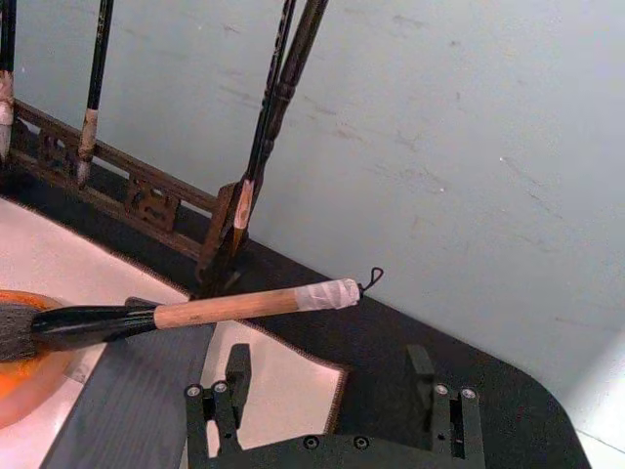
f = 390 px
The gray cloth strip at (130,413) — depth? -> 21 centimeters
